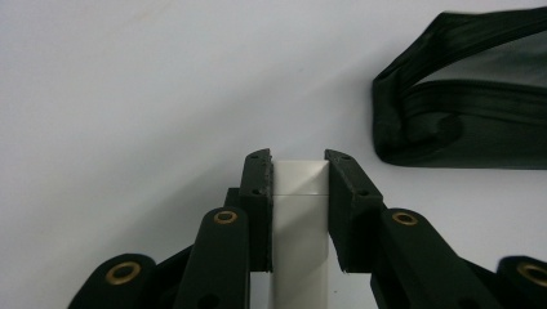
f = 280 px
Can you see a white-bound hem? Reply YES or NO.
NO
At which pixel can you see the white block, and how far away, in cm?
(297, 213), 9.4 cm
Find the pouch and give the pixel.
(465, 110)
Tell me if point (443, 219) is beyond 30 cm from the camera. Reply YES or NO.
NO
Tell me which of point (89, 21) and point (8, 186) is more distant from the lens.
point (89, 21)
